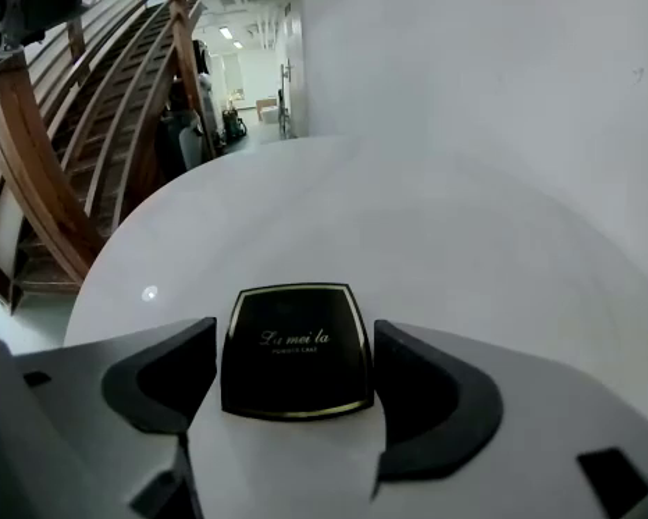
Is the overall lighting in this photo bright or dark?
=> Bright
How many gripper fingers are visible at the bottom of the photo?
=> There are two gripper fingers.
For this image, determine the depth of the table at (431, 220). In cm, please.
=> 20.7 cm
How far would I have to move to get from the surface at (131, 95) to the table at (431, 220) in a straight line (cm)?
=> 210.7 cm
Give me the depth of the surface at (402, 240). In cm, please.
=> 18.7 cm
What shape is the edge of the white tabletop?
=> The tabletop has a rounded, curved edge.
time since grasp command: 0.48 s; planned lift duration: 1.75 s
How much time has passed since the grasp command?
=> 0.48 s have passed since the grasp command.
